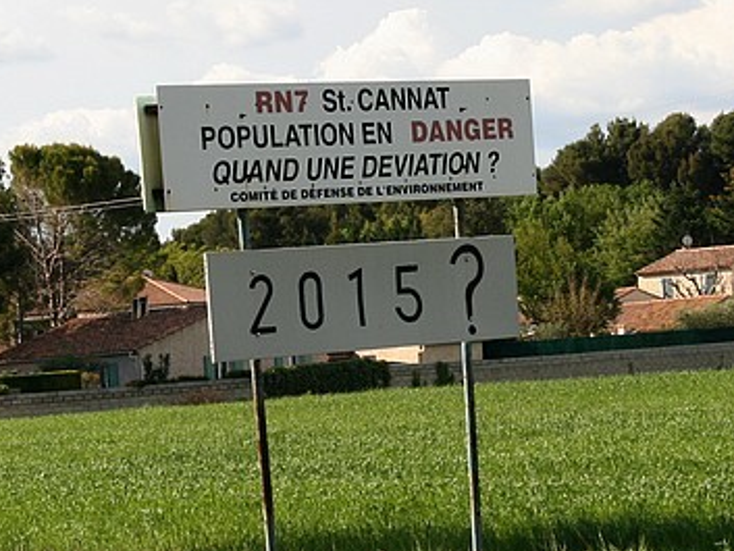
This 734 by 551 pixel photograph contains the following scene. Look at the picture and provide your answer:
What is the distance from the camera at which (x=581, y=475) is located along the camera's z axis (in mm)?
22054

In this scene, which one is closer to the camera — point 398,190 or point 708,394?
point 398,190

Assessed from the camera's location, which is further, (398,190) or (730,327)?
(730,327)

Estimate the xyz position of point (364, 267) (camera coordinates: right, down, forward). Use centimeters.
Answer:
(-1, -5, 1085)

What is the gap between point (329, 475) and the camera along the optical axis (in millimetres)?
25237

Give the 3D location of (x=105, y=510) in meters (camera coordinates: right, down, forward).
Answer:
(-3.02, 2.71, 21.02)

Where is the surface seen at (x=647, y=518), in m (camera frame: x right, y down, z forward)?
(2.29, 1.98, 14.81)

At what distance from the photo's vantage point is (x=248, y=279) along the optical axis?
10713 mm

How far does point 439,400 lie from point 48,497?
101ft

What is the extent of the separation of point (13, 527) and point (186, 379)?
58.7 m

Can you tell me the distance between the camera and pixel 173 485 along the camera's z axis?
25.1m

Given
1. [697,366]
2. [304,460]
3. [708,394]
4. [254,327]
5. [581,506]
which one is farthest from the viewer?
[697,366]

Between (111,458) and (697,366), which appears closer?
(111,458)

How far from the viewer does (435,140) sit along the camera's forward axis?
10.9m

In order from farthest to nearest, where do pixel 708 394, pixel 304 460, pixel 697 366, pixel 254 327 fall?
pixel 697 366, pixel 708 394, pixel 304 460, pixel 254 327

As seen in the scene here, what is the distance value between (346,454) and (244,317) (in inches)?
801

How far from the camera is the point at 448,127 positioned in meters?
11.0

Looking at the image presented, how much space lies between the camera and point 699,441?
27804mm

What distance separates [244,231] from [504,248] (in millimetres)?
1569

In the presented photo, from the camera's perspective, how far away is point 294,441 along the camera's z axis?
36.4m

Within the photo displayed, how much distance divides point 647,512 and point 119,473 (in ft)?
51.7

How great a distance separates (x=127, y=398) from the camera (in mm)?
70708

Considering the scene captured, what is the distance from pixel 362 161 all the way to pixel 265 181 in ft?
1.96
